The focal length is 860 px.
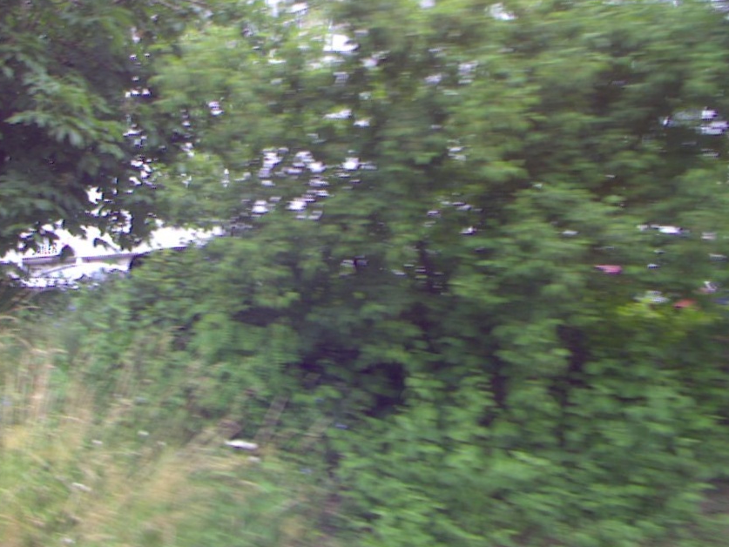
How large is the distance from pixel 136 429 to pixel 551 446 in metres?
2.77

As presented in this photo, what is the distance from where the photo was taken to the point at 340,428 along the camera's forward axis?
6019 millimetres

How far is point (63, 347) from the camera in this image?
22.5 ft

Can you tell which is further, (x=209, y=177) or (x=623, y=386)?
(x=209, y=177)

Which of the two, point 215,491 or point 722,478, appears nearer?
point 215,491

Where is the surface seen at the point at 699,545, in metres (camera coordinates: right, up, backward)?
(1.86, -1.49, -5.14)

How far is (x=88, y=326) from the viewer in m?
7.02

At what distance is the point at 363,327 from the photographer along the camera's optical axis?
240 inches

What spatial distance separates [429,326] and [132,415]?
247 centimetres

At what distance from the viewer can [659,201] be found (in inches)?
218

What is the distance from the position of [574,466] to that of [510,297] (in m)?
1.24

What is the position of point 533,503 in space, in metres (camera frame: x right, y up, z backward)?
(0.99, -1.32, -5.26)

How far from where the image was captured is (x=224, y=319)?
19.2 ft

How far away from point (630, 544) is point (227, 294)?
2.92m

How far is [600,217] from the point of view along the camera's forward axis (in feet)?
17.0

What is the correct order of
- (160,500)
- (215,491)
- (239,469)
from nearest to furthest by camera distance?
(160,500)
(215,491)
(239,469)

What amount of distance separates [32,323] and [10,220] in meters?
1.18

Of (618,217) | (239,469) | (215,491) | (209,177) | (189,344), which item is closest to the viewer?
(215,491)

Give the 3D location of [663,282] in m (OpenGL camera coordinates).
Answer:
(1.69, -0.08, -5.42)

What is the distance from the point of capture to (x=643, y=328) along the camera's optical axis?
6589mm

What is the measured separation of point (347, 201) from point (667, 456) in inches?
94.7

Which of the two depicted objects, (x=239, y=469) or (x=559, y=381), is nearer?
(x=239, y=469)

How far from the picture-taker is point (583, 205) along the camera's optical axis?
5.42m
